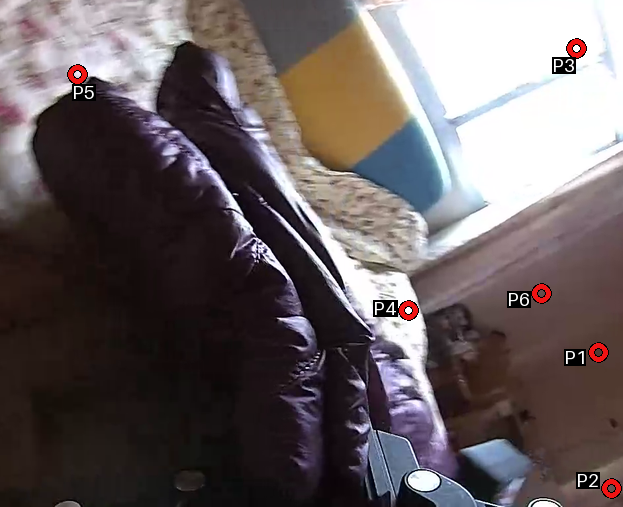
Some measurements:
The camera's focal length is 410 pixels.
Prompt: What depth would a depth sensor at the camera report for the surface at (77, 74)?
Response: 0.25 m

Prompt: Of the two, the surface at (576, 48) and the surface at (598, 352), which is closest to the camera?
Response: the surface at (576, 48)

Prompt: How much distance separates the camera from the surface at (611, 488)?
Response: 1.94 m

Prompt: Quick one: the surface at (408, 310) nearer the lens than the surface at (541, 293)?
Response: yes

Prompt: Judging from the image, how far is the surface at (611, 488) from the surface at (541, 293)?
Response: 1.57 m

